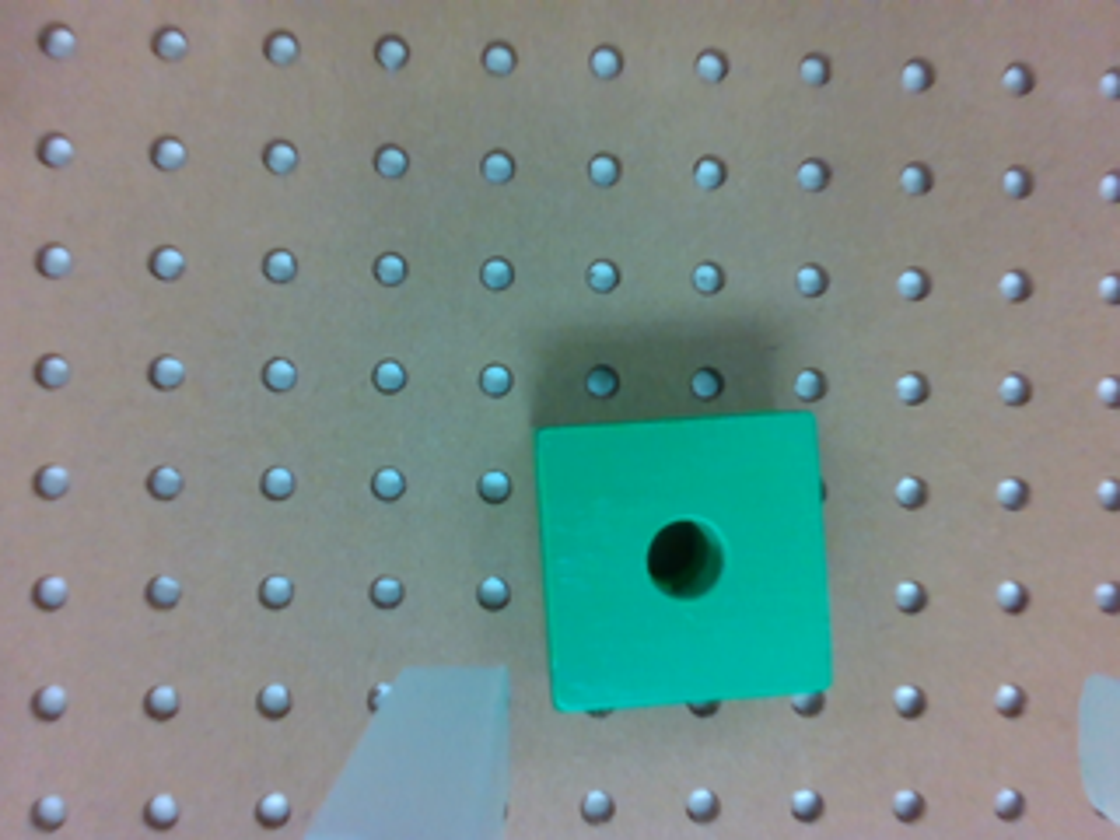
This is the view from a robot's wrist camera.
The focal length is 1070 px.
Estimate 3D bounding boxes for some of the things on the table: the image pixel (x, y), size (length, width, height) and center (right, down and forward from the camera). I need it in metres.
- green block: [684, 561]; [0.060, 0.060, 0.032]; [0.026, 0.030, 0.242] m

